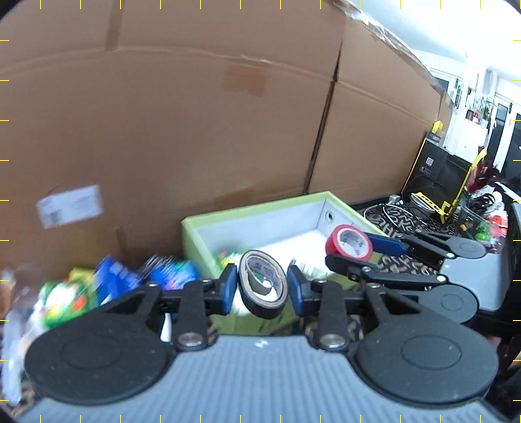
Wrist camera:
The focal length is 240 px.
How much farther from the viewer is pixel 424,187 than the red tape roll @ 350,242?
How much farther pixel 424,187 is than the red tape roll @ 350,242 from the camera: 44.9 centimetres.
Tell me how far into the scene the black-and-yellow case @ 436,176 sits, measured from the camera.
Measured from the camera, the black-and-yellow case @ 436,176 is 64.1 centimetres away.
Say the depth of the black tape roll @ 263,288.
The camera sees the black tape roll @ 263,288 at a depth of 13.5 centimetres.
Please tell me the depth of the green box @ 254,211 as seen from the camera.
The green box @ 254,211 appears at a camera distance of 37.3 centimetres.
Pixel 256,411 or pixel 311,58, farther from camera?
Between pixel 256,411 and pixel 311,58, the one lying at greater depth is pixel 311,58.
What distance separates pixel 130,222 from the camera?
In this image, the depth of pixel 130,222 is roughly 28.2 centimetres.
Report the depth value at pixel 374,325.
As far as I can tell, pixel 374,325 is 7.0 centimetres from the camera.
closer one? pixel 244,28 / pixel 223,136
Pixel 244,28 and pixel 223,136 differ in depth, and the closer of them is pixel 244,28.
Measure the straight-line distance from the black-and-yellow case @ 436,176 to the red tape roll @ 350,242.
The 3D distance between the black-and-yellow case @ 436,176 and the red tape roll @ 350,242 comes to 66.0 centimetres.
